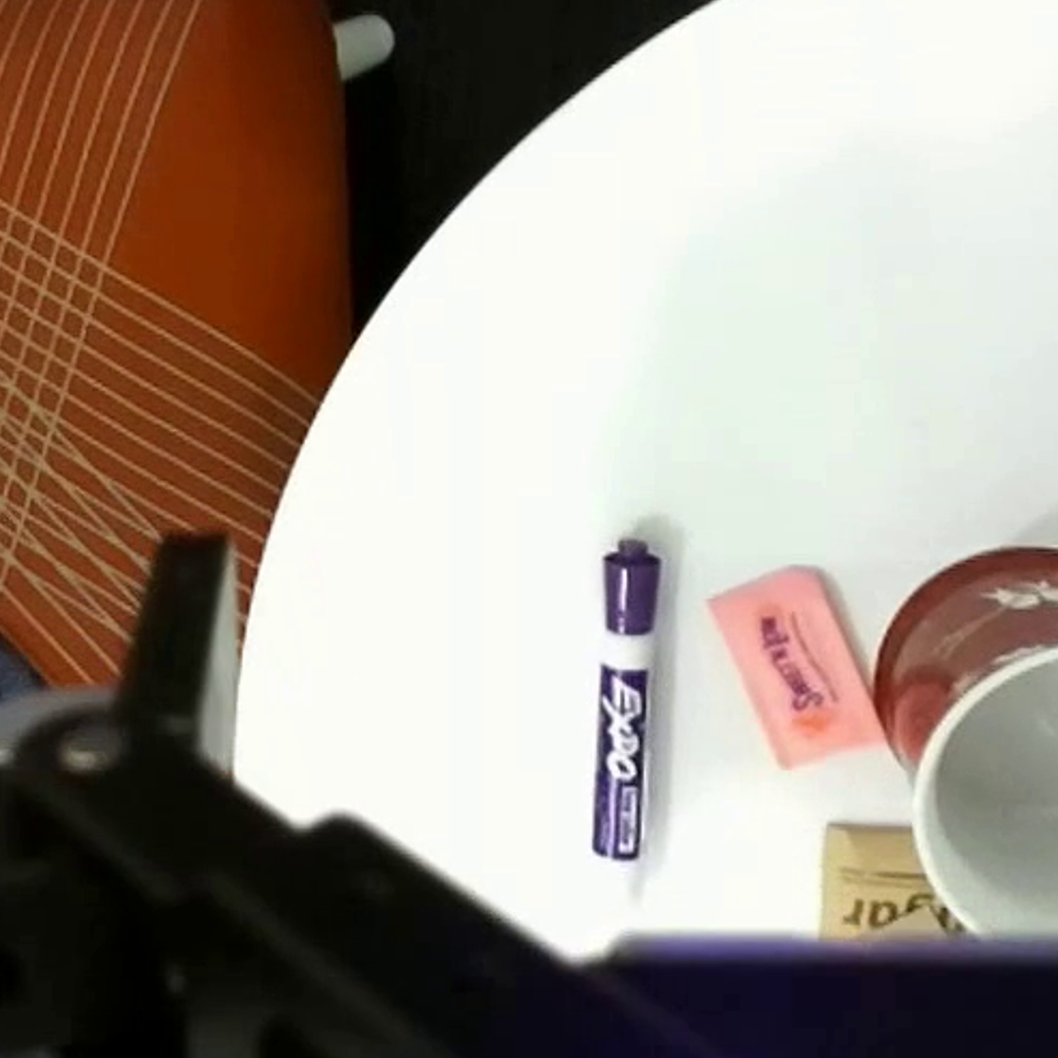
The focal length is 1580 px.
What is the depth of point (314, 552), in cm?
51.1
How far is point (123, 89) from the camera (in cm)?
77.3
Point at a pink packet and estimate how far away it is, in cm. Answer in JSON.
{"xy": [792, 666], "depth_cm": 50.1}
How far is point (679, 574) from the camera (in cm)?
50.4
